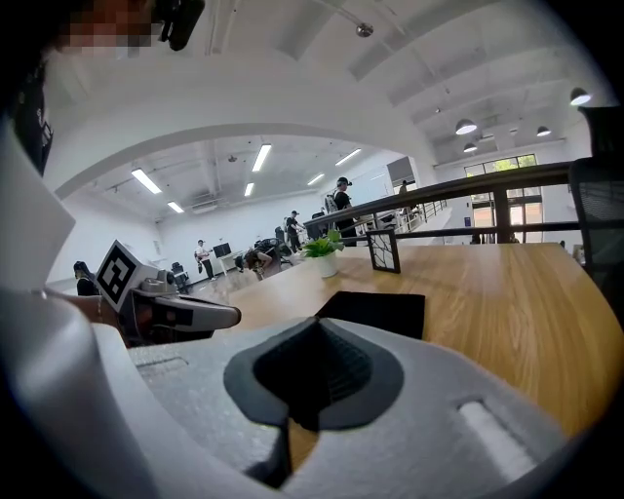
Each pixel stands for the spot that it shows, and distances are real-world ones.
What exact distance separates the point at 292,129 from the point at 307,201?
4174 mm

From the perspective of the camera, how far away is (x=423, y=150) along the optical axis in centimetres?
379.8

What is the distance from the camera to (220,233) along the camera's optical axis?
5.063 m

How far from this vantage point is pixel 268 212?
565.7cm

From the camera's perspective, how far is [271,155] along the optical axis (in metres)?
3.767

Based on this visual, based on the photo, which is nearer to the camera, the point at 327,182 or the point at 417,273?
the point at 417,273

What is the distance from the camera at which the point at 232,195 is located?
5.137 meters

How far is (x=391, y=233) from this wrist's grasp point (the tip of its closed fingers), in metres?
0.415

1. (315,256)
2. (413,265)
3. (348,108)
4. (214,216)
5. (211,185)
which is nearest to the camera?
(413,265)

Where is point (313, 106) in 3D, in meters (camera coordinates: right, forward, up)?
(-0.027, 1.549, 1.844)

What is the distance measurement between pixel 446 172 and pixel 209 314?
699.7 cm

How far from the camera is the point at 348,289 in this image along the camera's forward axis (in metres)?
0.450

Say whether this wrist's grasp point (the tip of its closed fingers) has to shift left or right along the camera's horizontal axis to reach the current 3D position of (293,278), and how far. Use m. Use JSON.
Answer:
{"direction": "left", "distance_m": 0.099}

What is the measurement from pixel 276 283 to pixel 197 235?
5.793m

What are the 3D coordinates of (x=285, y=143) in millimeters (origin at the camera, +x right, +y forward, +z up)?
(-807, 3453, 2684)

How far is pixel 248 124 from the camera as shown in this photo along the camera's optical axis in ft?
3.861

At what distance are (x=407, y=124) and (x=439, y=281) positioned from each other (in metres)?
5.084

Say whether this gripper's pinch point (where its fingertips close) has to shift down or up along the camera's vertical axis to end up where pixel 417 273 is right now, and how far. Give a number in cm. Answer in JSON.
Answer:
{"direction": "down", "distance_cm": 3.8}

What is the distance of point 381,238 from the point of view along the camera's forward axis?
18.42 inches

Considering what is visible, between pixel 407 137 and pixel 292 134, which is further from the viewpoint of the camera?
pixel 407 137

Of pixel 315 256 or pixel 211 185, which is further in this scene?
pixel 211 185

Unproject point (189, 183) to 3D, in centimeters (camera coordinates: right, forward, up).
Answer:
(-381.5, 348.2, 183.6)

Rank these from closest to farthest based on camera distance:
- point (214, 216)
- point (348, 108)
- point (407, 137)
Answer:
point (348, 108) < point (407, 137) < point (214, 216)

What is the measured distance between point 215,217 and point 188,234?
1213mm

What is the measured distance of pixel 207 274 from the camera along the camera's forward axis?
4.703 m

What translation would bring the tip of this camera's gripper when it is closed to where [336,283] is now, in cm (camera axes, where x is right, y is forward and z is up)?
(8.6, 41.9, -9.0)

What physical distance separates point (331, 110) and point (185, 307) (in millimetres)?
2619
